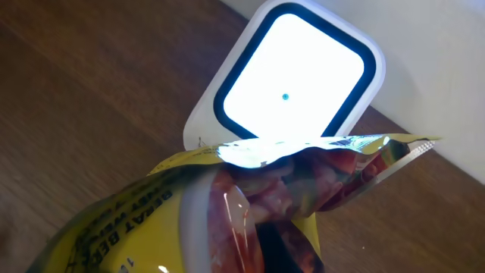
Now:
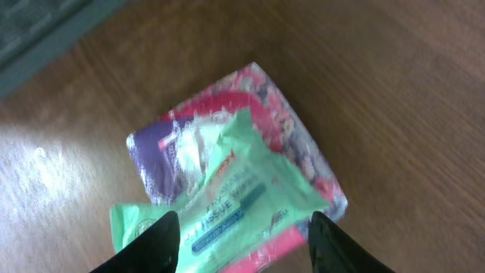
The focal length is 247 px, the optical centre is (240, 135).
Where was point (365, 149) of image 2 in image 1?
out of view
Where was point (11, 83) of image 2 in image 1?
out of view
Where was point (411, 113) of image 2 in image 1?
[20, 137]
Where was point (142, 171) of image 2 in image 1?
out of view
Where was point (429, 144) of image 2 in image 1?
[36, 168]
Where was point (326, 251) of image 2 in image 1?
on the gripper
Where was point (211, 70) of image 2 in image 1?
out of view
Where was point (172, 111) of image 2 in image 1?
out of view
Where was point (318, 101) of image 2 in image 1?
out of view
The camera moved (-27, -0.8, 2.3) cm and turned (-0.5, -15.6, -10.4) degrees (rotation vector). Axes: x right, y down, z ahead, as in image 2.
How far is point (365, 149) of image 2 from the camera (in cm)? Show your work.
Same point in image 1: out of view, so can't triangulate
Depth by eye: about 21.6 cm
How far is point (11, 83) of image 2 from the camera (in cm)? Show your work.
Same point in image 1: out of view, so can't triangulate
Depth by eye: about 27.0 cm
